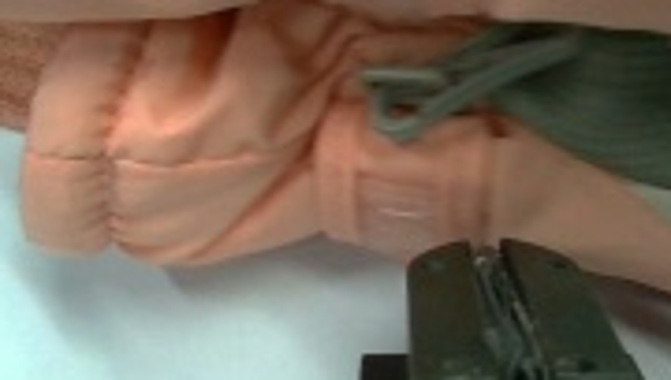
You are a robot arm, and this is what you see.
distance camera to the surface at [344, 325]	13 cm.
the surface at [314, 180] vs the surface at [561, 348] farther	The surface at [314, 180].
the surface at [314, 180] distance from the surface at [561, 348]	5 cm.
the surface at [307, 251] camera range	14 cm.
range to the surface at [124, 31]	11 cm.
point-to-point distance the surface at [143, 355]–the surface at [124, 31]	5 cm.
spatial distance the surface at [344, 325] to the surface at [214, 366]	2 cm.
